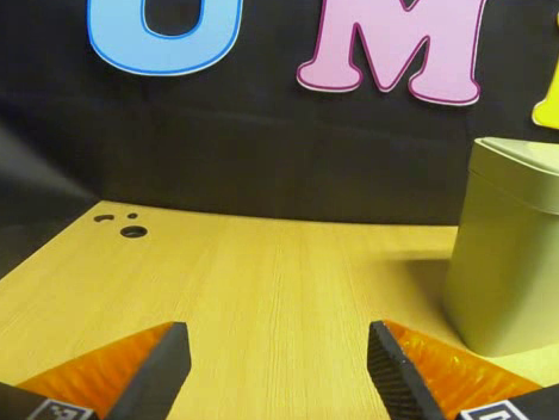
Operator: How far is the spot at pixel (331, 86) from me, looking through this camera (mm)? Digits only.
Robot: 643
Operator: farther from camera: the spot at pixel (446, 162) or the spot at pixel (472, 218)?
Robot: spot at pixel (446, 162)
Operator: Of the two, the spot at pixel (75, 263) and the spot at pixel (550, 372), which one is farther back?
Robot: spot at pixel (75, 263)
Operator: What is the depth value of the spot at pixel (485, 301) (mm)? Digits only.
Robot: 437
